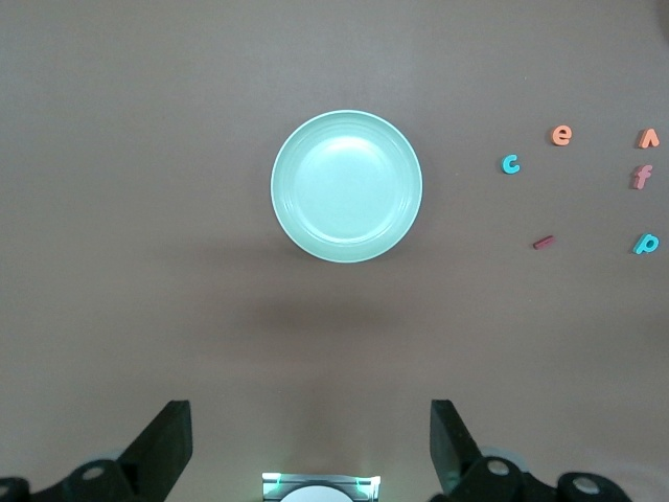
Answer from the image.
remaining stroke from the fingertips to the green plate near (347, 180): 39 centimeters
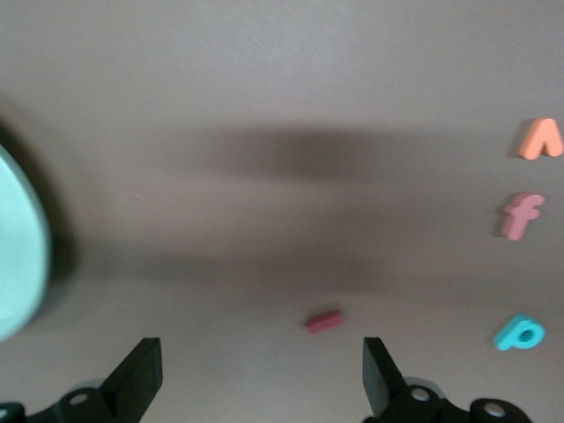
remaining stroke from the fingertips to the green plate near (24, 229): 7 centimeters
